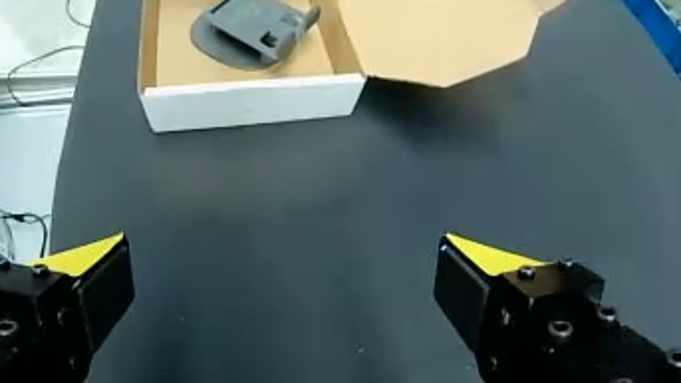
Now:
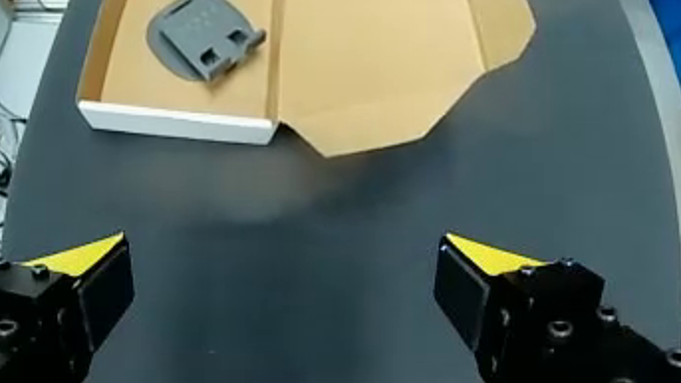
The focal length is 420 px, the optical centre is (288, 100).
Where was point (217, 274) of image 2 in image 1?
[341, 254]
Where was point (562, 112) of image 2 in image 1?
[585, 52]
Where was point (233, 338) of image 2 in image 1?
[380, 323]
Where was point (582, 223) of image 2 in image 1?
[639, 137]
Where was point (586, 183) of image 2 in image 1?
[628, 105]
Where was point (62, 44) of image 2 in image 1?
[94, 56]
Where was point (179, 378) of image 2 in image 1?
out of view
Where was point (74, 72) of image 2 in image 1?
[115, 79]
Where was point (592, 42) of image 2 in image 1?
out of view
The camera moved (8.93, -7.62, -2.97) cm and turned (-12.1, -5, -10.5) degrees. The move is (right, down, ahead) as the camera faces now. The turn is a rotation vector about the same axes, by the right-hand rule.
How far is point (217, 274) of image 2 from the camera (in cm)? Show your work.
In image 1: (341, 254)
Lens distortion: too large to triangulate
Depth by eye ≈ 27.4 cm
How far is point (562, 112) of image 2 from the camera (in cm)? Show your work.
In image 1: (585, 52)
Lens distortion: too large to triangulate
Depth by eye ≈ 36.5 cm
